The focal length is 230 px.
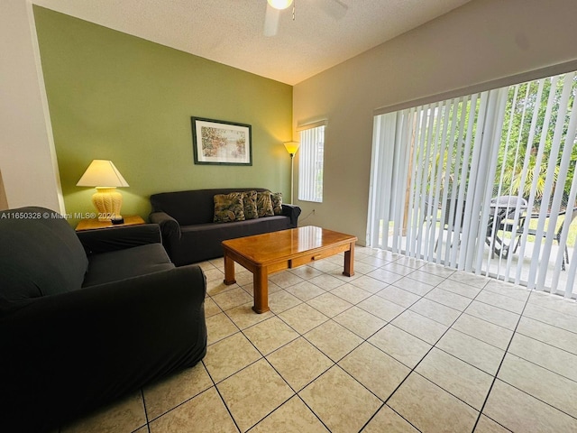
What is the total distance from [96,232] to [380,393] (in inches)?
90.8

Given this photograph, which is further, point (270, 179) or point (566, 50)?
point (270, 179)

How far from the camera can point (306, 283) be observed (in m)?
2.31

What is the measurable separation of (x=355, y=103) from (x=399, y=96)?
645 millimetres

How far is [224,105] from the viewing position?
3.52m

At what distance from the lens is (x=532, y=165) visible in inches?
79.5

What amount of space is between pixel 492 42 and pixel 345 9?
1390 millimetres

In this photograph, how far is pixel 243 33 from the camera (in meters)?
2.67

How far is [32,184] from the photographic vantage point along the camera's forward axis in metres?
2.20

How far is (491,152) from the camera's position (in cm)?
220

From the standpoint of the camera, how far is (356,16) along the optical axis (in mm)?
2385

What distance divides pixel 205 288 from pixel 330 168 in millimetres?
3059

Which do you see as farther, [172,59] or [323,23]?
[172,59]

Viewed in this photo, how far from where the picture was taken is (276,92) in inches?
161

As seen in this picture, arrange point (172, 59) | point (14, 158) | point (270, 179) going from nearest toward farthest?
point (14, 158) < point (172, 59) < point (270, 179)

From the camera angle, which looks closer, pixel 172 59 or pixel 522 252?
pixel 522 252

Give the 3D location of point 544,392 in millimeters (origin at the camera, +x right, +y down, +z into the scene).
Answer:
(1279, 882, 1150)

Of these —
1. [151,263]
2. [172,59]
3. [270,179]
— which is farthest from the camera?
[270,179]

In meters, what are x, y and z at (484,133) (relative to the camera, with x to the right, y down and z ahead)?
(1.90, -0.80, 2.23)

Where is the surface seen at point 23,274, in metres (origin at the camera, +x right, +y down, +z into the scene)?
(-1.06, 0.23, 0.92)

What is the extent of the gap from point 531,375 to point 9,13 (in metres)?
4.63

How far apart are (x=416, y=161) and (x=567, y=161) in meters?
1.19

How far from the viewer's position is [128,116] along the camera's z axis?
2.82 m
